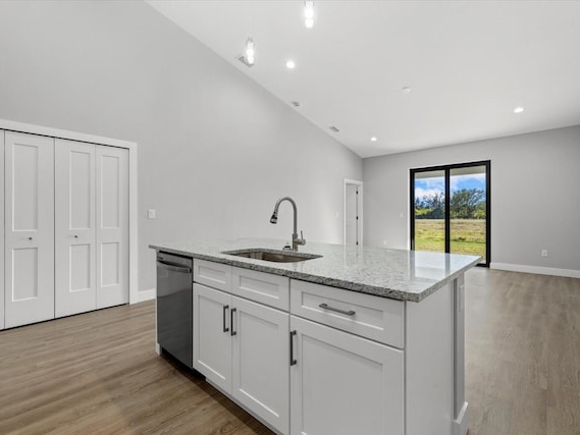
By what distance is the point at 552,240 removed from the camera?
530 cm

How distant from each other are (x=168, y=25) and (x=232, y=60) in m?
1.00

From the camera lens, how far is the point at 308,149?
642 cm

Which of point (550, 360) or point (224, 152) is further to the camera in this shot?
point (224, 152)

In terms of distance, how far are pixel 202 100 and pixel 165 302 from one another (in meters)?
3.26

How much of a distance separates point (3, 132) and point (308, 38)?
11.2ft

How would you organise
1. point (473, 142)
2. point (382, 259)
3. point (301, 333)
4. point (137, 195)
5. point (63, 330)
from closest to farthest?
point (301, 333), point (382, 259), point (63, 330), point (137, 195), point (473, 142)

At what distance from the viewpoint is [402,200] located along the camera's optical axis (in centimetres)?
728

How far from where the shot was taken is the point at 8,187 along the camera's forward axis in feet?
10.1

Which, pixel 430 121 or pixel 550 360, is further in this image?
pixel 430 121

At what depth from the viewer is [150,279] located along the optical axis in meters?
4.05

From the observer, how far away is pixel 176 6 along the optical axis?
3941 millimetres

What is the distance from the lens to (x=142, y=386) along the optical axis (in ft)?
6.53

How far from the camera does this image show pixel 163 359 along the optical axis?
2369 mm

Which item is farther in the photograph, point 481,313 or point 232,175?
point 232,175

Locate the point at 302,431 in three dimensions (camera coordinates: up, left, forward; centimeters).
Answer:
(-90, -5, 131)

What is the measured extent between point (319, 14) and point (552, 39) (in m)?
2.51

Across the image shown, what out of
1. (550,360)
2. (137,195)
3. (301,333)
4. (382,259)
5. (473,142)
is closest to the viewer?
(301,333)

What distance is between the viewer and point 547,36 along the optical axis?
3.19 meters

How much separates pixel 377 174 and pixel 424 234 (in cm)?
184

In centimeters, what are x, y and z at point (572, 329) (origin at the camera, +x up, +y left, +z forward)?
(-106, -266, 286)

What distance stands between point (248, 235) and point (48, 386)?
3.43m

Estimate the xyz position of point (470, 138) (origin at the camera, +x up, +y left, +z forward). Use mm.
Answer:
(1556, -3536, 5986)
